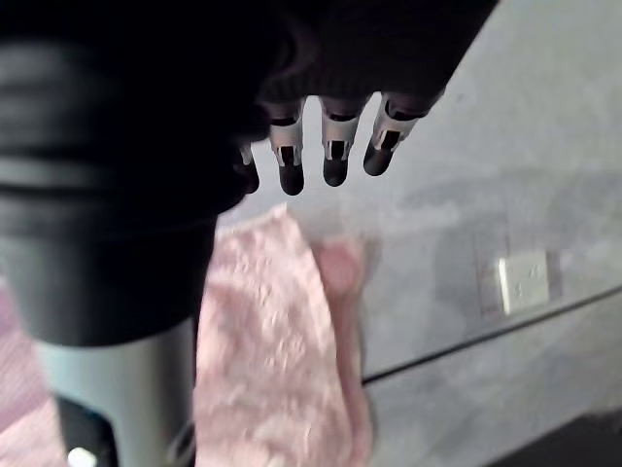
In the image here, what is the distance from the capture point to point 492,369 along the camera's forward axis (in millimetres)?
446

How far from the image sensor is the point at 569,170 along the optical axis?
17.57 inches

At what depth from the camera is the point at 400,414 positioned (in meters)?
0.41

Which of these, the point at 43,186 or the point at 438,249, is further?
the point at 438,249

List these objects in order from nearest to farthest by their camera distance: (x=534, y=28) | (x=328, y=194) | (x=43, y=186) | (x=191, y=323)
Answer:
(x=43, y=186), (x=191, y=323), (x=328, y=194), (x=534, y=28)

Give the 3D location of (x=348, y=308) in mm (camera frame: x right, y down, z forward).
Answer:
(57, 82, 368)

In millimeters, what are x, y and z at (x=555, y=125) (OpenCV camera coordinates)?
(375, -177, 430)

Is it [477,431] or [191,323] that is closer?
[191,323]

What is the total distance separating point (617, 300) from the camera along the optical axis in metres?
0.51

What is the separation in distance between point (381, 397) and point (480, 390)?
173 millimetres

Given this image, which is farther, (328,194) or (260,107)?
(328,194)

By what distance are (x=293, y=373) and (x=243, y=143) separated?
0.30 metres

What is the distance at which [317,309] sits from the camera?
34.3cm

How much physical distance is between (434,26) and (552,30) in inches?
21.49

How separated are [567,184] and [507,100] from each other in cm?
17.1

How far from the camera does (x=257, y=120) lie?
6.1 centimetres

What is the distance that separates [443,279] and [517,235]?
0.14 m

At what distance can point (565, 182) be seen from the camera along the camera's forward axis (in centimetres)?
44.7

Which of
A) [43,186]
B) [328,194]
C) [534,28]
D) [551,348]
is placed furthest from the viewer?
[551,348]

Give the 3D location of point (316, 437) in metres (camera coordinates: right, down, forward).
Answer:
(0.014, 0.207, 0.313)

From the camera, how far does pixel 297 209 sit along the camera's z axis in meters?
0.34

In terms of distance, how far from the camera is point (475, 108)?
38.9 centimetres

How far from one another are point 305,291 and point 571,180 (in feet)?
1.50
